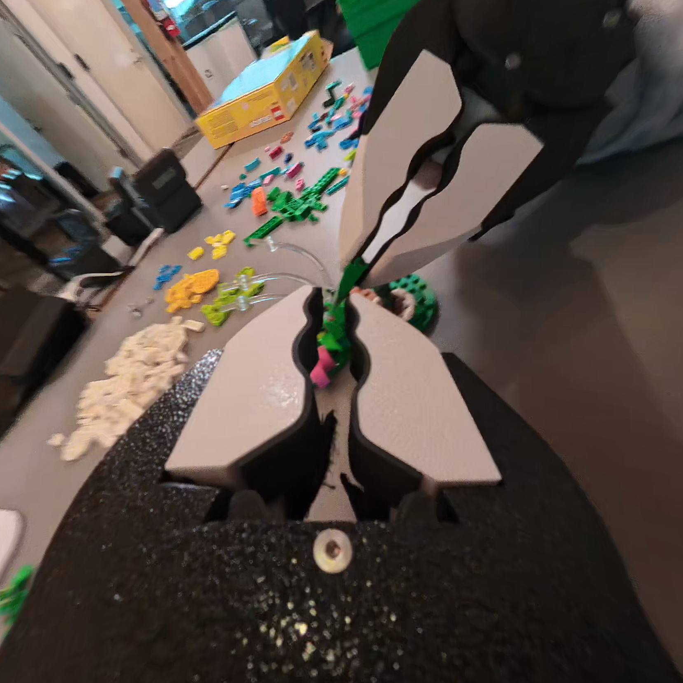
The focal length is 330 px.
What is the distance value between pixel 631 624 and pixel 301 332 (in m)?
0.084

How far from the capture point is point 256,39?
411.8cm

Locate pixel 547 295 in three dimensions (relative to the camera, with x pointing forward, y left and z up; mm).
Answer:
(186, -113, 26)

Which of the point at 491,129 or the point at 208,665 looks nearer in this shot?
the point at 208,665

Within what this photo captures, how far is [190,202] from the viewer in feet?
1.528

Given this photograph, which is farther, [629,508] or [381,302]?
[381,302]

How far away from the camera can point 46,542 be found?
23.0 cm

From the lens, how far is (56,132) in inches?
144.16

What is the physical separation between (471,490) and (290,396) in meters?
0.043

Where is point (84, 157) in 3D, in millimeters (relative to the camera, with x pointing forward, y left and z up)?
(3900, 3242, 2322)

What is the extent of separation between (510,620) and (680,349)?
163mm

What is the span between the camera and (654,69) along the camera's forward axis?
0.170 m

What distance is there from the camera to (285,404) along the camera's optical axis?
78mm

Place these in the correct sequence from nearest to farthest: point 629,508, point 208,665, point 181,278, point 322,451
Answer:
point 208,665, point 629,508, point 322,451, point 181,278

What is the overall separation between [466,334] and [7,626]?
1.068ft

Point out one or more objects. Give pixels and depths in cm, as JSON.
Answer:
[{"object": "yellow box", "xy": [263, 97], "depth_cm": 53.2}, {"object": "grey table", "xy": [575, 396], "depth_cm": 15.4}, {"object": "round green plate", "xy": [417, 297], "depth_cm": 21.1}]

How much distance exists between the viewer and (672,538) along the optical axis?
0.393 ft

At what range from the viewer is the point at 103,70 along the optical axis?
3457 mm
